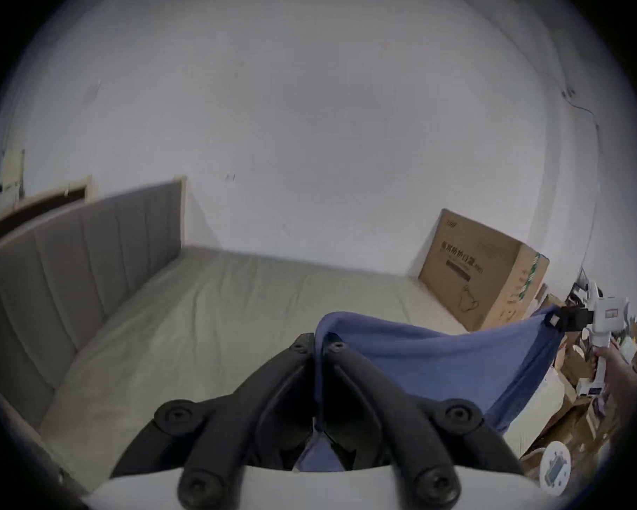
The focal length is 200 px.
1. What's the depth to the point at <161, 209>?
67.9 cm.
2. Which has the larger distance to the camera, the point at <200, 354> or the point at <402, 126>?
The point at <402, 126>.
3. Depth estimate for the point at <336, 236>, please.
108.0 cm.
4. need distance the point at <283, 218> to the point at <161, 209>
60.1 cm.
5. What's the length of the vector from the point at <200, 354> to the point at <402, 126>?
130.7 cm.
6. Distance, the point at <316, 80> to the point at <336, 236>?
84.5 cm.
